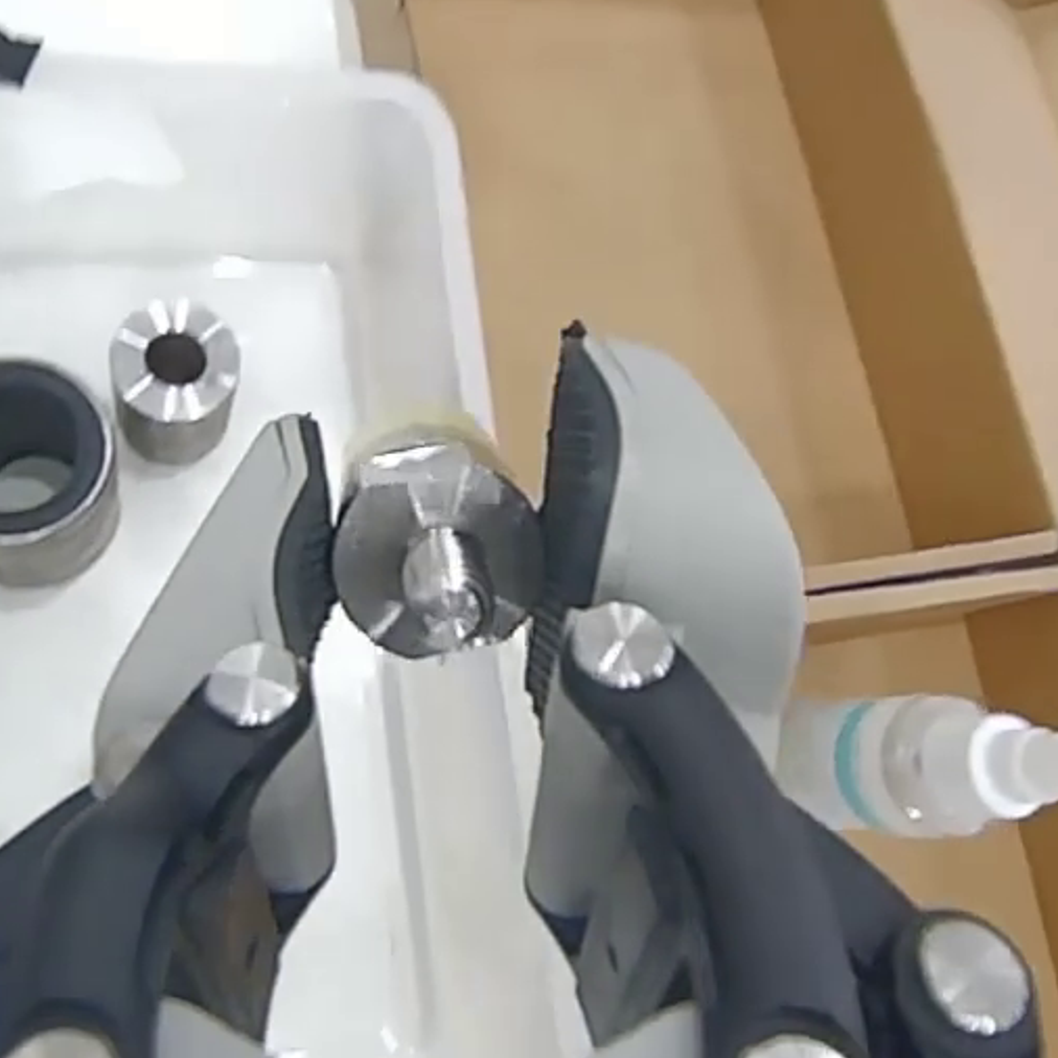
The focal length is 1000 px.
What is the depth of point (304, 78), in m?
0.28
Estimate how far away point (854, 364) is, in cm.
42.8
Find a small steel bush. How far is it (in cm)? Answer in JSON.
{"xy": [172, 379], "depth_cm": 31.2}
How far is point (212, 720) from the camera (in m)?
0.08
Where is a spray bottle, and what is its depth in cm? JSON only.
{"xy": [948, 762], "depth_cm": 26.1}
